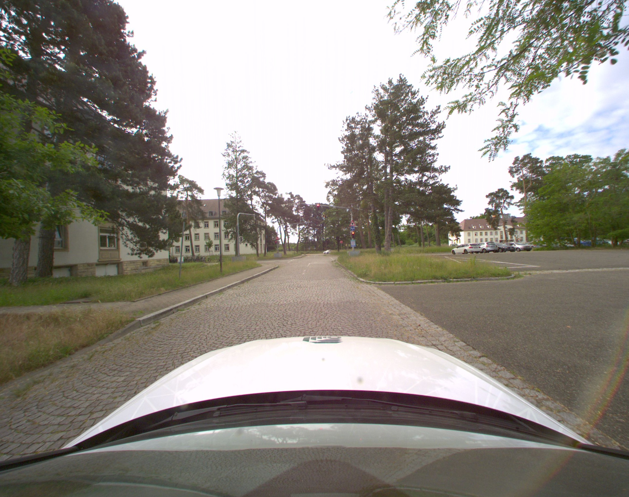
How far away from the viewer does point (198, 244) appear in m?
69.7

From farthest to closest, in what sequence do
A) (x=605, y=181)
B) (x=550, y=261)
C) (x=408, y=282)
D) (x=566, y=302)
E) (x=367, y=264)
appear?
(x=605, y=181), (x=550, y=261), (x=367, y=264), (x=408, y=282), (x=566, y=302)

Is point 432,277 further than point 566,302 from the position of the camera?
Yes

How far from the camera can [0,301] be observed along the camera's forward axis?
7506 mm

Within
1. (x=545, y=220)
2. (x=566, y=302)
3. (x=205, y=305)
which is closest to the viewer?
(x=566, y=302)

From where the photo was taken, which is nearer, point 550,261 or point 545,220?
point 550,261

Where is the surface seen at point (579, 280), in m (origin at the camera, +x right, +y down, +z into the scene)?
(9.32, 1.17, 8.43)

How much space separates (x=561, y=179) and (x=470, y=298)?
33533 millimetres

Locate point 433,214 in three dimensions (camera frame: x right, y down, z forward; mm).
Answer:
(13527, -3787, 27855)

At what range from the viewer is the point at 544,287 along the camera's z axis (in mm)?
7444

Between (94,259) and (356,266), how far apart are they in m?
21.9

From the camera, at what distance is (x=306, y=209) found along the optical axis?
2751 inches

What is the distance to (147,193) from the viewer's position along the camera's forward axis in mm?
13070

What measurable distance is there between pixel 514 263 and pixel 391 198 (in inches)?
613

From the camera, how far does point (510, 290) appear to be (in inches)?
279

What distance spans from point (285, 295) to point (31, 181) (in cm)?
619

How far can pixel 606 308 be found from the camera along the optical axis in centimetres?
495

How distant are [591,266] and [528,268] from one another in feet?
10.5

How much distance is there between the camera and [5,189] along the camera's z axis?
3405 mm

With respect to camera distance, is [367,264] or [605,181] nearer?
[367,264]

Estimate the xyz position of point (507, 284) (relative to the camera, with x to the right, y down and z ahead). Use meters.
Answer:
(6.67, 1.29, 8.31)

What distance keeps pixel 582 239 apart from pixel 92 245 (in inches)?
1896

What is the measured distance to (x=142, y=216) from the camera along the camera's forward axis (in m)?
15.5
